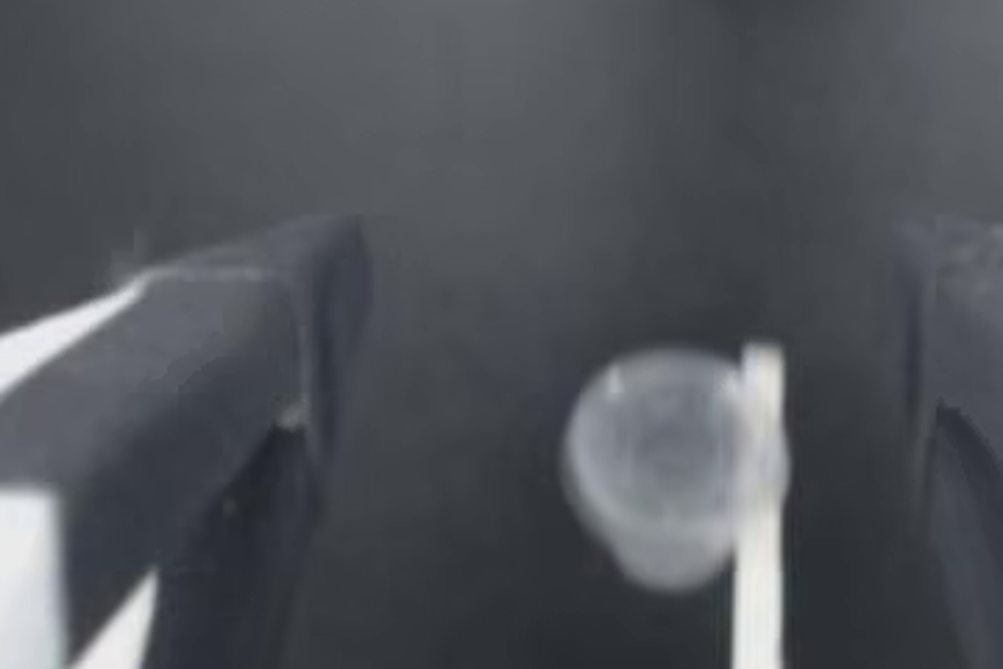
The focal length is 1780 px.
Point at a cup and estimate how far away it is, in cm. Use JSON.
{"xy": [670, 464], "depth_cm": 37.9}
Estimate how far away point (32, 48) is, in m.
0.502
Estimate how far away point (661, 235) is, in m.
0.451
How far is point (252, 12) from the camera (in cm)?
51.2
